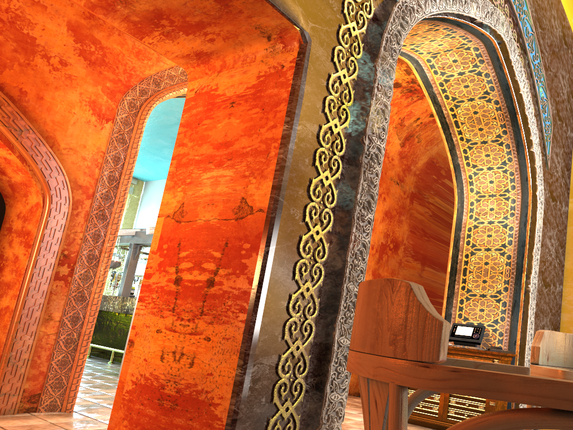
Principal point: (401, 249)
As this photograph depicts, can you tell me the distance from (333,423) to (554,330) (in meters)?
5.52

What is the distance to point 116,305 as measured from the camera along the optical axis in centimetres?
929

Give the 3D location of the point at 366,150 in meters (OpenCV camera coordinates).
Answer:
(-0.24, -0.65, 3.15)

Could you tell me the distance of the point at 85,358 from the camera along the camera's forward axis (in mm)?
4651

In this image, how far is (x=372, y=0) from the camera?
329 centimetres

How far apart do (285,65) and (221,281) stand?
4.29 feet

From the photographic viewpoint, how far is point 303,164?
2764 millimetres

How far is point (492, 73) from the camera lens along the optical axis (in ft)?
18.6

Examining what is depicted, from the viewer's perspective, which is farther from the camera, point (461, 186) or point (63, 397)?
point (461, 186)

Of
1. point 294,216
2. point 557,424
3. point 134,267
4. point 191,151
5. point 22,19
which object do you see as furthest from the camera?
point 134,267

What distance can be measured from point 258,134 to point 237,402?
4.95 feet

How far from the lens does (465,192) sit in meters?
6.94

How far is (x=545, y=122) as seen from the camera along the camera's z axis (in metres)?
6.96

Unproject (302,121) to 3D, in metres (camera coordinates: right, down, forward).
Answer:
(-0.58, -0.74, 2.76)

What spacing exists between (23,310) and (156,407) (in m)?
2.55

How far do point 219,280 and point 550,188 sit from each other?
18.7 feet

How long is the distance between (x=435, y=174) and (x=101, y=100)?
6.80 m

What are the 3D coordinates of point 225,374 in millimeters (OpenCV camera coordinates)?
(-905, 655, 2487)

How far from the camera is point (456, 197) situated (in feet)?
23.1

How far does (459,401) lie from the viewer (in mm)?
5905

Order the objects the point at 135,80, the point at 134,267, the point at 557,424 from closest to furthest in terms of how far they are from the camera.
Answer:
the point at 557,424
the point at 135,80
the point at 134,267

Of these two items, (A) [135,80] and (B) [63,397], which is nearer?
(B) [63,397]

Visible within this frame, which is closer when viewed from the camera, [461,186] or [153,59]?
[153,59]
